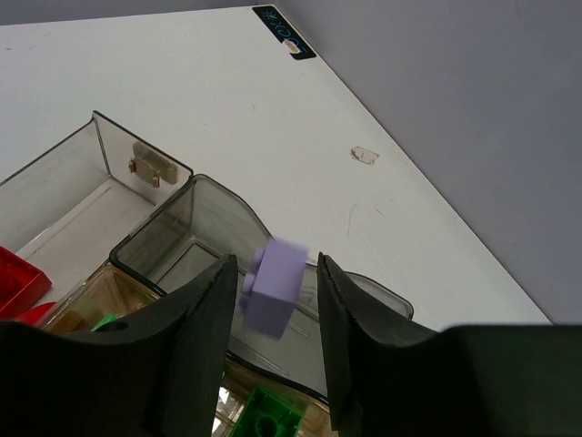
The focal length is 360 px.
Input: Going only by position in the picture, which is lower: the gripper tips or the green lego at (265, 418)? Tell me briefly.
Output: The green lego at (265, 418) is lower in the picture.
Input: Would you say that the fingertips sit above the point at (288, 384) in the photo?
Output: Yes.
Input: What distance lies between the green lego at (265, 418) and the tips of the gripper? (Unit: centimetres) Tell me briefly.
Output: 9.4 cm away.
